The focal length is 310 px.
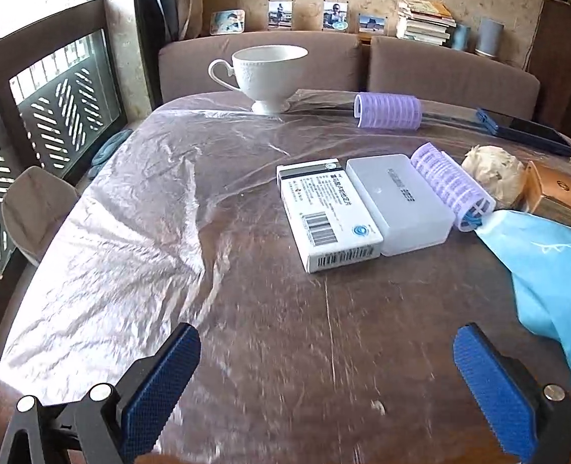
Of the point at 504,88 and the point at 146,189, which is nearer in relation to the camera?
the point at 146,189

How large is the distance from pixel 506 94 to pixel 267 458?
174.7 cm

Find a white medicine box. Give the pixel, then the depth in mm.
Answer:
(328, 218), 197 mm

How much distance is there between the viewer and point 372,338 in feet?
0.514

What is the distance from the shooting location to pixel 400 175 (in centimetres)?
21.5

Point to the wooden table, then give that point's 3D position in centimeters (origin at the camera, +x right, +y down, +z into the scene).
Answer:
(277,344), at (-0.5, 6.0, 15.8)

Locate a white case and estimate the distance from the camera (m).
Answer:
(398, 203), 0.197 m

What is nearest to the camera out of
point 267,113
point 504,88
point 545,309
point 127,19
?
point 545,309

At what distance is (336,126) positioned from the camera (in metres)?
0.320

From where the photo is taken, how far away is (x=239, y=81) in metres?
0.316

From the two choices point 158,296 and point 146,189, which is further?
point 146,189

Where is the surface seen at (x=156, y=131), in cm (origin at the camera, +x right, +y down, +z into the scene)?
(-15.9, -12.1, 33.9)

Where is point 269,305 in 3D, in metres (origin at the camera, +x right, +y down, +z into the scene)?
(-0.009, 0.042, 0.175)

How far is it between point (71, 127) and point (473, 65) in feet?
6.245

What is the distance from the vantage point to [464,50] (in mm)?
1241

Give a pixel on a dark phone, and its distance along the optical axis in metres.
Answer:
[529, 132], 0.311 metres

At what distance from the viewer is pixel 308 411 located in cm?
13.2

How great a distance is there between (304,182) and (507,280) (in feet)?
0.542

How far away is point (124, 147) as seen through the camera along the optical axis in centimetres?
32.1

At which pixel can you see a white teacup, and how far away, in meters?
[267,71], 0.293 meters

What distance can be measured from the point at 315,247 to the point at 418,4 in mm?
1647

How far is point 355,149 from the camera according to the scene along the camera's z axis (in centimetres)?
28.7
